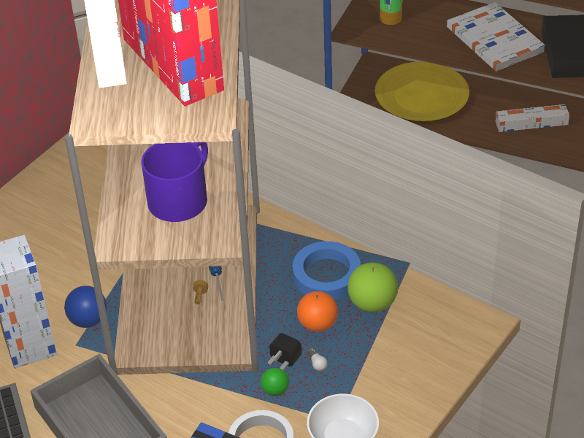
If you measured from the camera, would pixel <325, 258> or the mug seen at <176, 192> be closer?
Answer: mug seen at <176, 192>
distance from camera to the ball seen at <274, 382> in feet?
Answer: 6.8
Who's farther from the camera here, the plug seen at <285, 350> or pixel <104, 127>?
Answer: plug seen at <285, 350>
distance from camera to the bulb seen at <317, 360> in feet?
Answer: 6.9
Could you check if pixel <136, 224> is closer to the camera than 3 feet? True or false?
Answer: False
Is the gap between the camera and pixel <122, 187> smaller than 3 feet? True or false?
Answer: False
